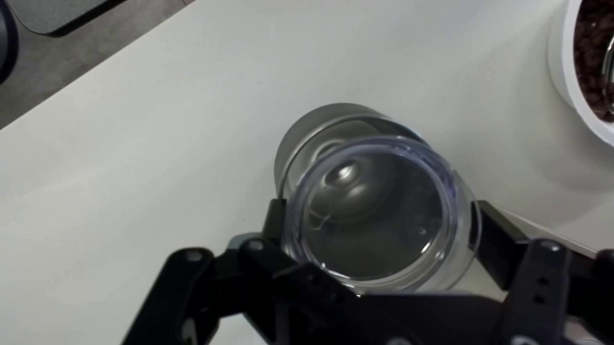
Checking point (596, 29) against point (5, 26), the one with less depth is point (596, 29).
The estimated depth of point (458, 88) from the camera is 10 inches.
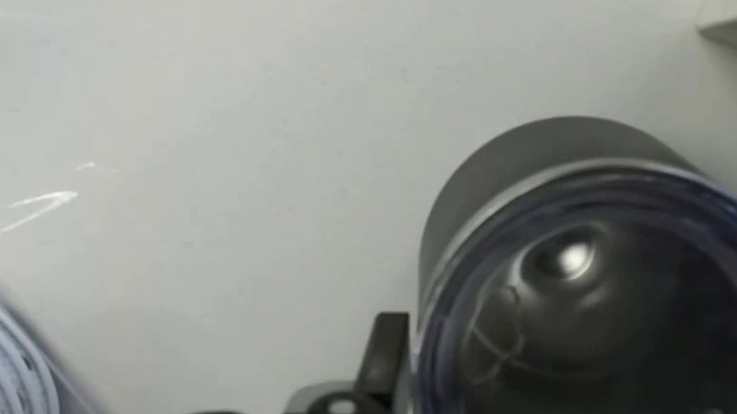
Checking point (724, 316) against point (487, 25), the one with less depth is point (724, 316).
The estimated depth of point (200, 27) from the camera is 10 inches.
